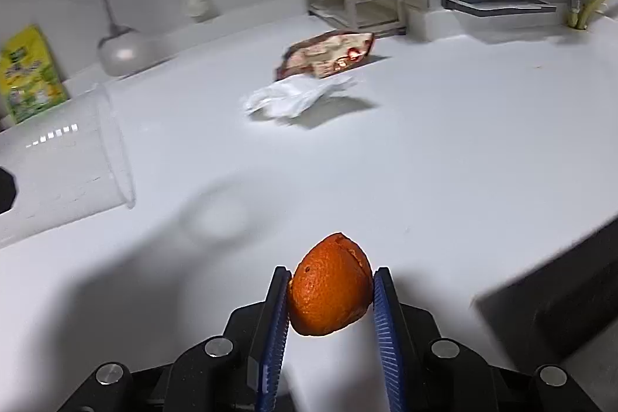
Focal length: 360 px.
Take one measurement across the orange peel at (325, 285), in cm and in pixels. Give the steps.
Physical size: about 2.7 cm
Opposite edges: (309, 252), (346, 326)
Size in the image = sqrt((346 - 309)^2 + (326 - 252)^2) = 83 px
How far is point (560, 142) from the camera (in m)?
0.25
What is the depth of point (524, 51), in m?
0.39
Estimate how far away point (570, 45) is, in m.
0.40
